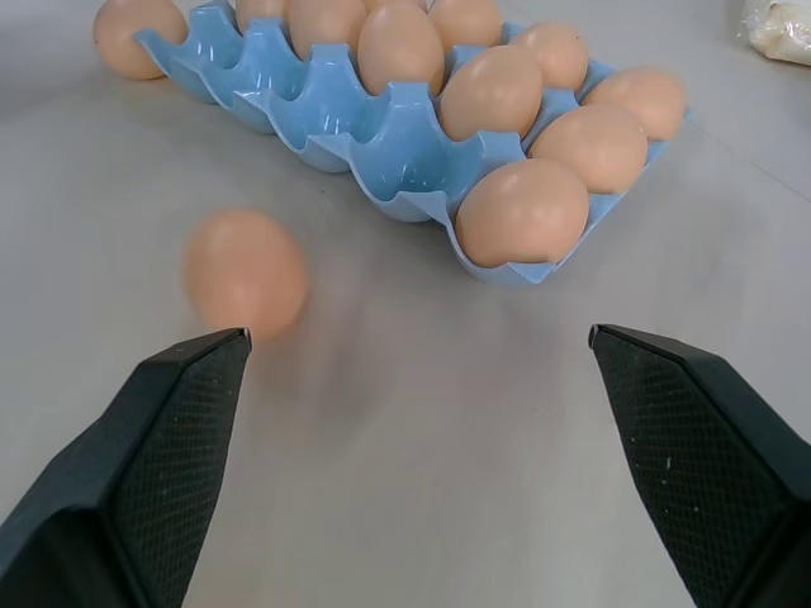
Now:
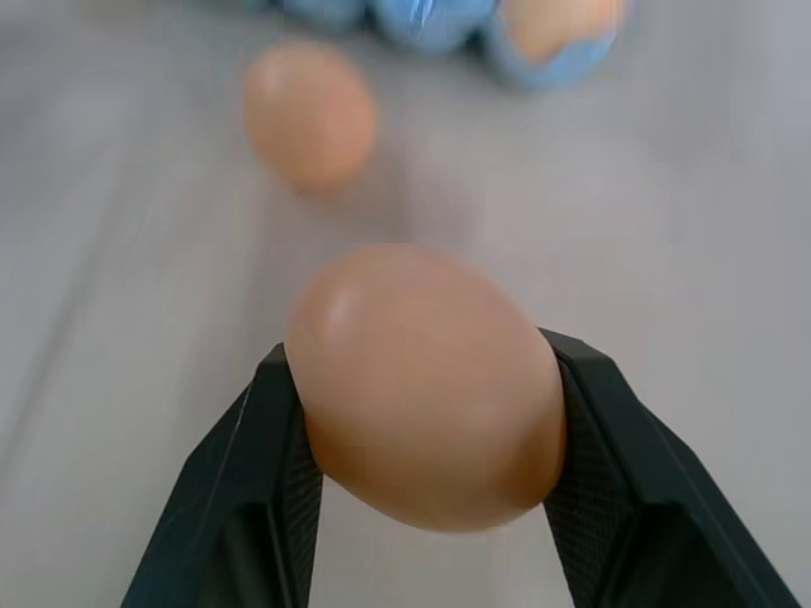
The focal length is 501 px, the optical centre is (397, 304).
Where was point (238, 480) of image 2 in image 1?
on the gripper
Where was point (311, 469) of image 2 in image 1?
on the gripper
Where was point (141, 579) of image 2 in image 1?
on the gripper
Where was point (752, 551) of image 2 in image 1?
on the gripper
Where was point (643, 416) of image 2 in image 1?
on the gripper
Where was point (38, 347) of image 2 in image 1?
out of view
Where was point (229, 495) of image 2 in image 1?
on the gripper
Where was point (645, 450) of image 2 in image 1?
on the gripper
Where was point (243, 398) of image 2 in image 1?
on the gripper
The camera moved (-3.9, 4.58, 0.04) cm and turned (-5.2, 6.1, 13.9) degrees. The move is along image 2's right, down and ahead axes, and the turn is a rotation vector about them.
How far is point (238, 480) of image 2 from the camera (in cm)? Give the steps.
Match in image 1: it moves with the camera, so can't triangulate
Depth by eye ≈ 6.1 cm
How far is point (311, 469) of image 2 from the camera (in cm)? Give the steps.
Match in image 1: it moves with the camera, so can't triangulate
Depth by eye ≈ 7.3 cm
